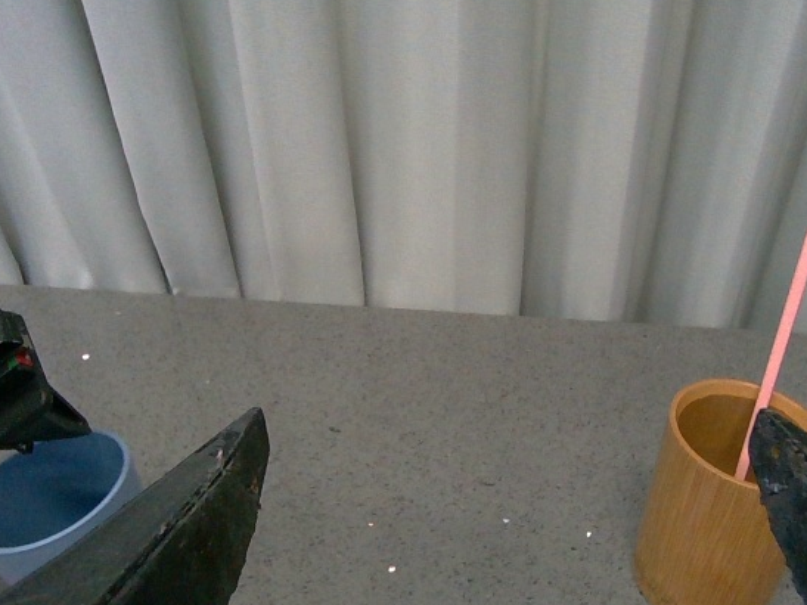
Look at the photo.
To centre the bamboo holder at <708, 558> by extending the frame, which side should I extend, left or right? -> right
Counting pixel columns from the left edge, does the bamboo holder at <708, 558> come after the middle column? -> yes
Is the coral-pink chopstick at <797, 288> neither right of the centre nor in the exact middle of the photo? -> no
